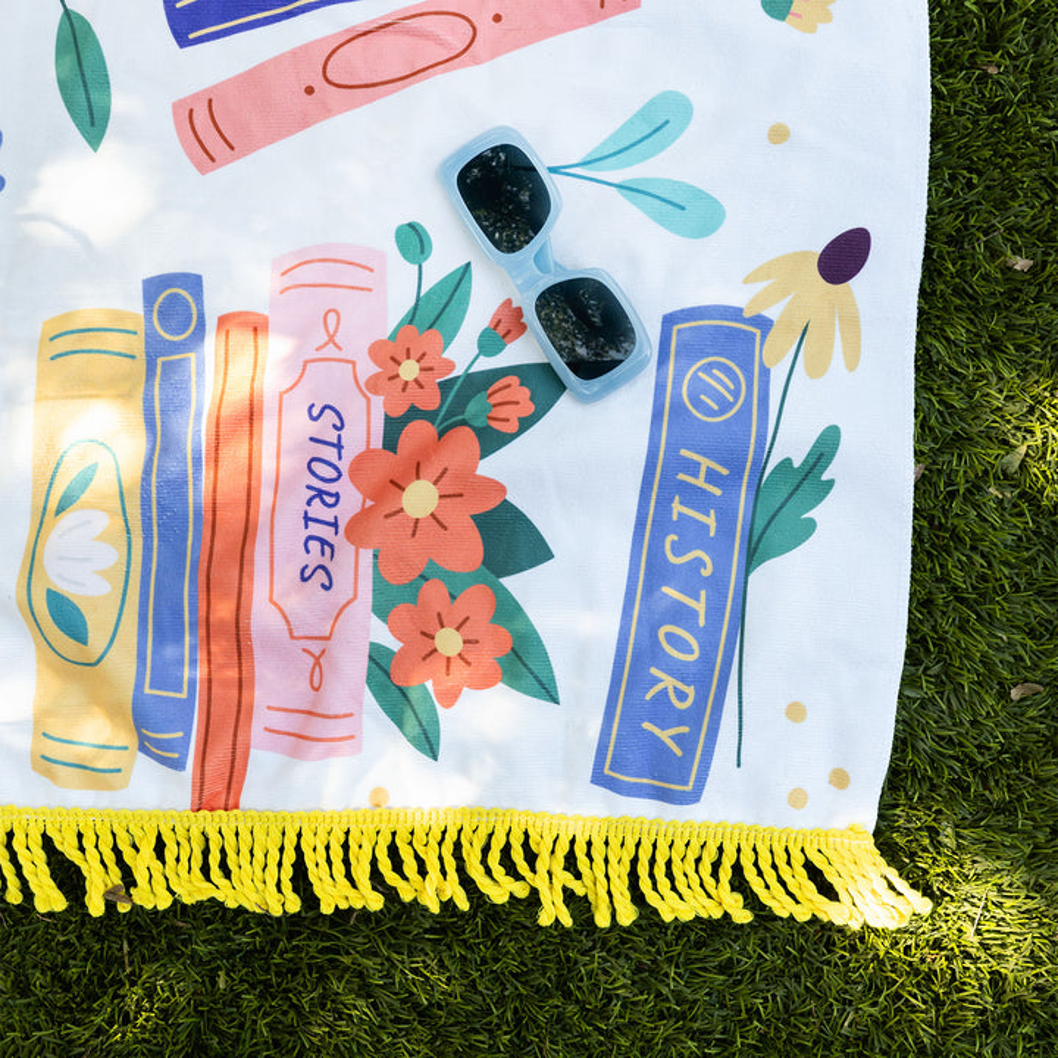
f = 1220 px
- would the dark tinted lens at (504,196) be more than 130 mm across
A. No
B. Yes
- A
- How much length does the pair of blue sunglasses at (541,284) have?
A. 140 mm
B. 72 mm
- A
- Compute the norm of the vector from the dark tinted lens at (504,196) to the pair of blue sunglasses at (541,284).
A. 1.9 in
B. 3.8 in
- A
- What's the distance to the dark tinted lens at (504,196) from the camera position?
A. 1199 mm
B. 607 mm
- B
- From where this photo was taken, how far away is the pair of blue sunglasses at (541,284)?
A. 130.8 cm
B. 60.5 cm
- B
